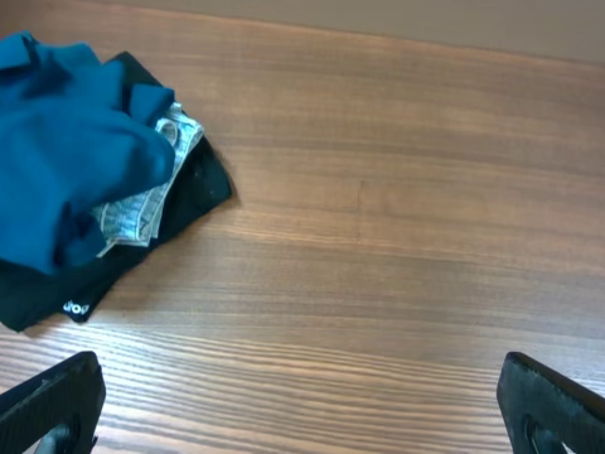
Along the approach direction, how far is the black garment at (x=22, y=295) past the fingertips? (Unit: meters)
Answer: Something like 0.255m.
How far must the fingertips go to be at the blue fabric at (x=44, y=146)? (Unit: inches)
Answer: The gap is 14.0in.
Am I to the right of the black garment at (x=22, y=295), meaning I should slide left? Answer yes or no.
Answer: Yes.
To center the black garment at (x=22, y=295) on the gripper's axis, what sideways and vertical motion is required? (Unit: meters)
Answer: It's 0.276m to the left and 0.161m down.
